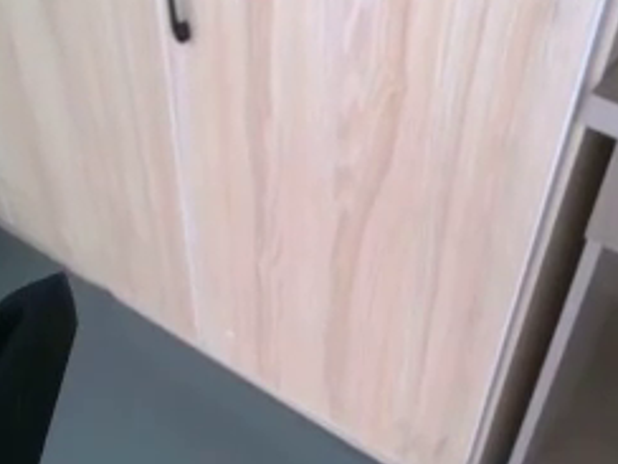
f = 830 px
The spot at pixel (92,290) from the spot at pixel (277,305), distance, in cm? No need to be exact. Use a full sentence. The spot at pixel (92,290) and the spot at pixel (277,305) sit about 42 centimetres from each other.
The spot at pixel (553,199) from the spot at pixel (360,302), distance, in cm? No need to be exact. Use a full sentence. The spot at pixel (553,199) and the spot at pixel (360,302) sit about 28 centimetres from each other.
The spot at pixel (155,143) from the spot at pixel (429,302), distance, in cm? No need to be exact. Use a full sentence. The spot at pixel (155,143) and the spot at pixel (429,302) sit about 36 centimetres from each other.
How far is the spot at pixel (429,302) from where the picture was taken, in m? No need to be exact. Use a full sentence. From the lens, the spot at pixel (429,302) is about 0.84 metres away.
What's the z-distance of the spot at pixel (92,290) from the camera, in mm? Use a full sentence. The spot at pixel (92,290) is at a depth of 1293 millimetres.
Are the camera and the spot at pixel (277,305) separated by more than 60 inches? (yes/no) no
